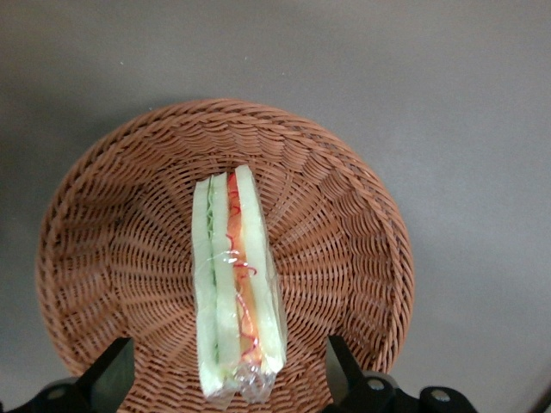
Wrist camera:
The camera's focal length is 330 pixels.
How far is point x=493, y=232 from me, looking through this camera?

12.0 in

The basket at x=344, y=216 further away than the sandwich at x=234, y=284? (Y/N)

Y

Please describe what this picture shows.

The picture shows a sandwich in clear wrapping lying in a round, reddish-brown wicker basket on a grey surface, with two black gripper fingers visible at the bottom edge.

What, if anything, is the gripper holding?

Nothing; the gripper is empty.

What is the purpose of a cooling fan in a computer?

A cooling fan moves air through the computer to carry heat away from its components.

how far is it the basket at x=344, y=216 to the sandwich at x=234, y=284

4.6 in

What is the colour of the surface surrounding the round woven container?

The surrounding surface is grey.

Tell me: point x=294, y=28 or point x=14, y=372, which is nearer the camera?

point x=294, y=28

